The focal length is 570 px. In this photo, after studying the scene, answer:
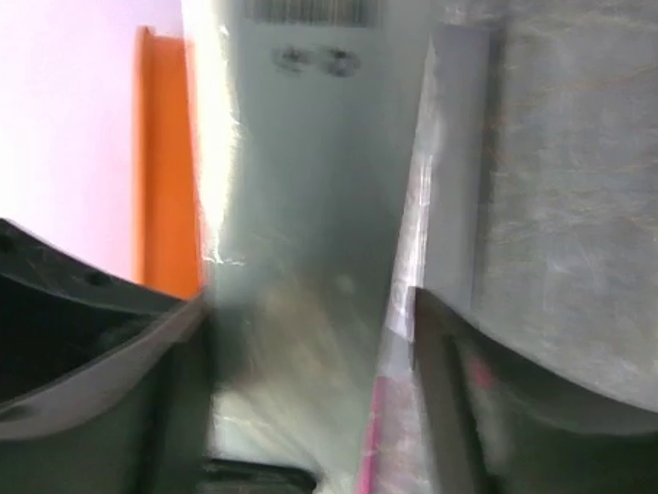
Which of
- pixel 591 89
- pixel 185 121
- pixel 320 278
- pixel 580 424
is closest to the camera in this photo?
pixel 580 424

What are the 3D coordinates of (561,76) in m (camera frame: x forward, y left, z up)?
(0.251, -0.104, 0.077)

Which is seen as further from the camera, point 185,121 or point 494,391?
point 185,121

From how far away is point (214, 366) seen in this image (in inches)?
5.25

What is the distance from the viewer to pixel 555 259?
0.847 ft

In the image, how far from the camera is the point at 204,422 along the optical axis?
125 millimetres

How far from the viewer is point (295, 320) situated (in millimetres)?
124

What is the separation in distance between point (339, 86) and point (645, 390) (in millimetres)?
187

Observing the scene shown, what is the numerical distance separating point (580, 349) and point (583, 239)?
0.155 ft

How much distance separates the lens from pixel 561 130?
252mm

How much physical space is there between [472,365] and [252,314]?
5.0cm

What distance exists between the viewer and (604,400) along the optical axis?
0.08m

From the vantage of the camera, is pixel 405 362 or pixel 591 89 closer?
pixel 591 89

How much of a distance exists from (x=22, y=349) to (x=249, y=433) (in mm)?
92

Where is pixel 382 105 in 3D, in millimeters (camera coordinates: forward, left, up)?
(96, -9, 24)

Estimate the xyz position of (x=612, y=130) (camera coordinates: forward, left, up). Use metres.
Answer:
(0.225, -0.114, 0.047)

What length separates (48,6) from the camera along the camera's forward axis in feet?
2.29

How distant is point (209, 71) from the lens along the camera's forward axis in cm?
9.0

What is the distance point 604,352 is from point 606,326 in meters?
0.01

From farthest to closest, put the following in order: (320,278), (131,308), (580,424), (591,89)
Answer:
(591,89) > (131,308) > (320,278) > (580,424)

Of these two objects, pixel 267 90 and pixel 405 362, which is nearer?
pixel 267 90

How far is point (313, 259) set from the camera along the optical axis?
0.373ft

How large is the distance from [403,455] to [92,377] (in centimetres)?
34.7
